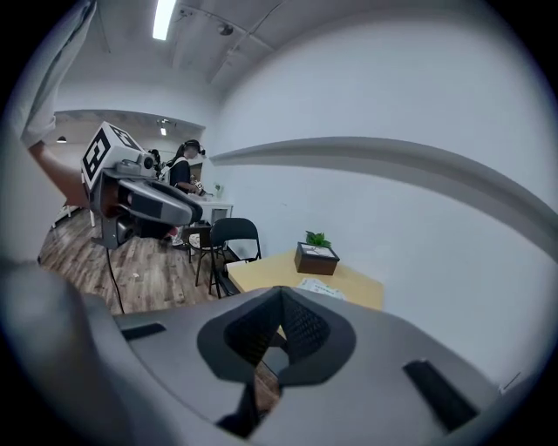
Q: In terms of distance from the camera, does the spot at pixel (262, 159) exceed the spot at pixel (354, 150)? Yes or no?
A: yes
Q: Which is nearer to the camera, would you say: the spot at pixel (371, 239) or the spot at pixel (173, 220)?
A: the spot at pixel (173, 220)
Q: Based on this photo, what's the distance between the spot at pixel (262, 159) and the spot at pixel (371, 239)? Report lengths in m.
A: about 1.30 m
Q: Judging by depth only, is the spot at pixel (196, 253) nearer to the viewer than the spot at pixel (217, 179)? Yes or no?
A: yes
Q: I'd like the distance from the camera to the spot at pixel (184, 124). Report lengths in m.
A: about 2.15 m
